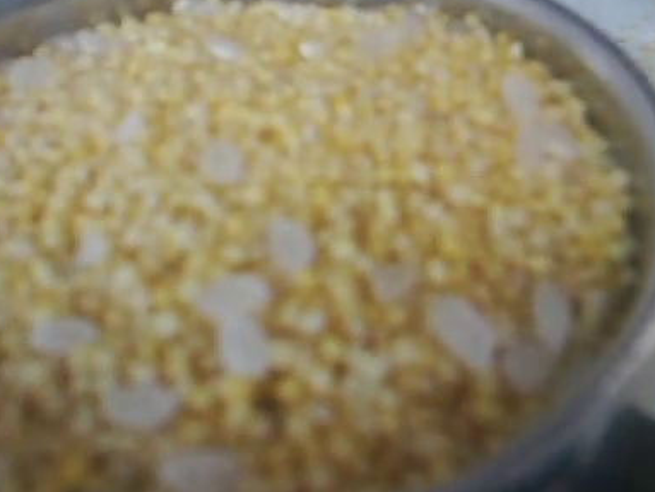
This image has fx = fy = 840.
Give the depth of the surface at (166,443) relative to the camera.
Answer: 7.1 centimetres
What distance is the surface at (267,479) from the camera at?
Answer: 7.0 centimetres
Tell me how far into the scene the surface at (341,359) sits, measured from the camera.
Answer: 7.6 centimetres
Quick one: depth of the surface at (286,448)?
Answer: 7.2 centimetres
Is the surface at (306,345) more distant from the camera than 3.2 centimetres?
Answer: yep
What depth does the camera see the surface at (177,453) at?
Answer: 7.1 centimetres
